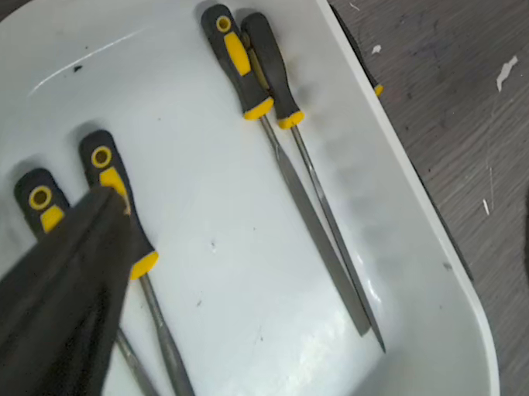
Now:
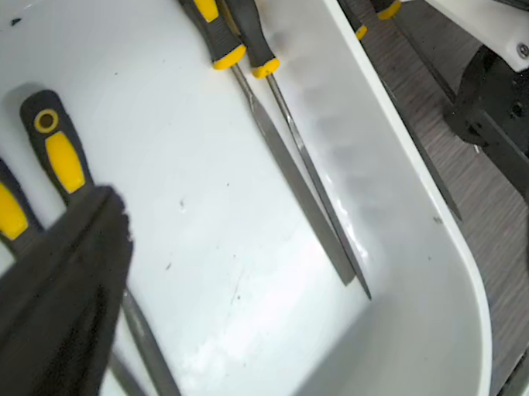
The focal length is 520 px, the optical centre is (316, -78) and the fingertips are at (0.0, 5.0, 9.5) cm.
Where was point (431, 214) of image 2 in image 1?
[440, 260]
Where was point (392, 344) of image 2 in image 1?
out of view
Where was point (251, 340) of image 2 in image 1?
[272, 382]
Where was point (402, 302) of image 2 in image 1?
[414, 355]
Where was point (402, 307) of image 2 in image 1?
[414, 360]
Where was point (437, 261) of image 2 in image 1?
[447, 309]
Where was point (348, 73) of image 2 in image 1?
[366, 125]
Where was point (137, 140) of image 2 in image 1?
[177, 181]
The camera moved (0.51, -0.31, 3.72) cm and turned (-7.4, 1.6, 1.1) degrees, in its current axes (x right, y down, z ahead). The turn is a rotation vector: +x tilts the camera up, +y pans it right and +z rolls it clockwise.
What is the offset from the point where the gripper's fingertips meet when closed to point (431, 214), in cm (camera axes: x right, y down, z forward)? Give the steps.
Match in image 1: (440, 260)
Lens distortion: small, but non-square pixels can throw off triangulation
Depth by eye ≈ 21.7 cm
Right of the camera ≈ 4.8 cm
Down from the camera ≈ 11.4 cm
From the fingertips = (right, down, depth) - fingertips = (4.8, 11.4, 21.7) - (0.0, 5.0, 9.5) = (4.8, 6.4, 12.2) cm
Between the fingers? no
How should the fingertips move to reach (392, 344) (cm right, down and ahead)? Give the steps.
Match in image 1: out of view, so can't triangulate
Depth by eye ≈ 23.3 cm
Right of the camera ≈ 3.4 cm
Down from the camera ≈ 17.8 cm
From the fingertips = (right, down, depth) - fingertips = (3.4, 17.8, 23.3) - (0.0, 5.0, 9.5) = (3.4, 12.8, 13.8) cm
Between the fingers? no
